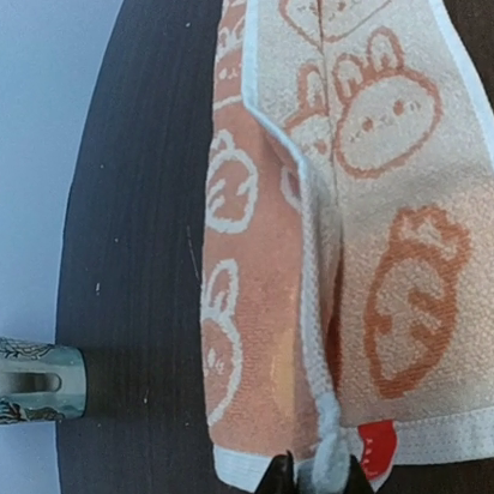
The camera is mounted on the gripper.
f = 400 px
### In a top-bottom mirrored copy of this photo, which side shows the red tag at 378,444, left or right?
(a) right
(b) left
(a)

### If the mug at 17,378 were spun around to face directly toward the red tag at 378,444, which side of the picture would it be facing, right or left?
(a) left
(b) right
(b)

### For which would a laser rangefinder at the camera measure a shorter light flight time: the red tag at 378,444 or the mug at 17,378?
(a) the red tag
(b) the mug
(a)

